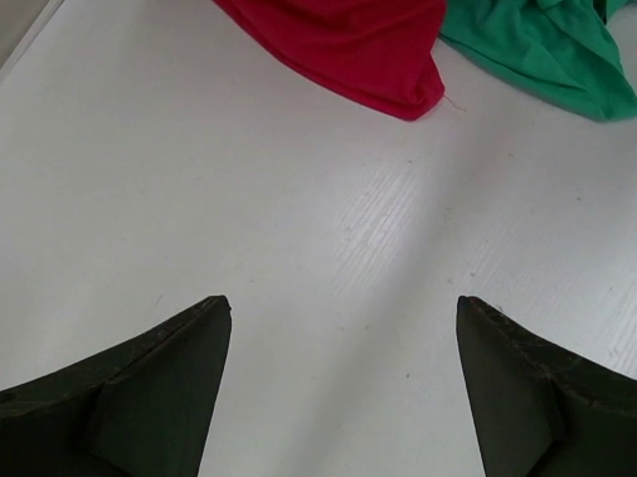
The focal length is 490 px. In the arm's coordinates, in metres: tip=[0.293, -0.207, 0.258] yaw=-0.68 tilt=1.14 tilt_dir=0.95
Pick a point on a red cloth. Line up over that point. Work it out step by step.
Red cloth: pixel (350, 14)
Going straight down, the gripper lands at: (394, 349)
Error right in the picture ~ -0.027 m
Error up in the picture ~ 0.275 m
Picture right, in the arm's axes = (cos(yaw), sin(yaw)) = (cos(-0.68), sin(-0.68)) = (0.778, -0.629)
Picture up, in the arm's axes = (-sin(yaw), cos(yaw)) = (0.629, 0.778)
Move = error right * picture right + error up * picture up = -0.027 * (0.778, -0.629) + 0.275 * (0.629, 0.778) = (0.152, 0.231) m
New position = tip + move = (0.293, -0.207) + (0.152, 0.231) = (0.445, 0.024) m
Distance to move = sqrt(0.152**2 + 0.231**2) = 0.277 m
Lined up before the move (within 0.02 m)? 0.277 >= 0.02, so no
